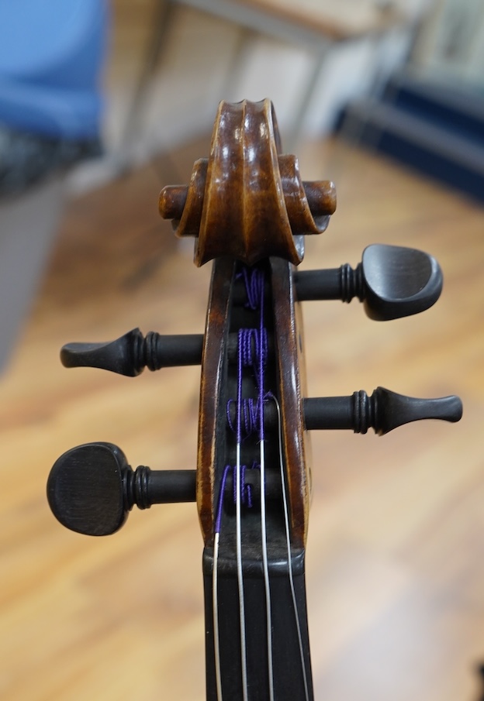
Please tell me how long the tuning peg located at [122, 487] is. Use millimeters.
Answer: approx. 55 millimeters
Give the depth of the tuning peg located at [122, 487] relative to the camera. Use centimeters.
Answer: approx. 26.8 centimeters
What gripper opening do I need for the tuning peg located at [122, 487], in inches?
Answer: approx. 0.7 inches
